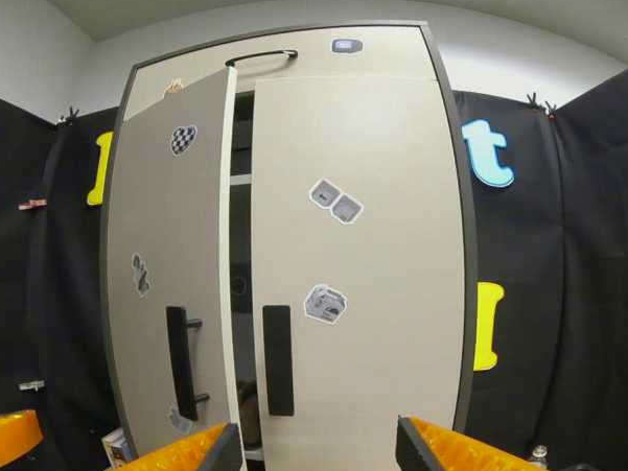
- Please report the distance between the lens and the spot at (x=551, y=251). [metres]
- about 0.937m
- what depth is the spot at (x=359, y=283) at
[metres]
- about 0.370m
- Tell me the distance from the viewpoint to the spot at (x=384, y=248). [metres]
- about 0.375m
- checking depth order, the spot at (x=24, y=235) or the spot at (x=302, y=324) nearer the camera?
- the spot at (x=302, y=324)
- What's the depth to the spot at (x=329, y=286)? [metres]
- about 0.373m
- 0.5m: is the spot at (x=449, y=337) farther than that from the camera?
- no
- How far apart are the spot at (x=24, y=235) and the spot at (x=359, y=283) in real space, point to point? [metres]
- about 1.236m
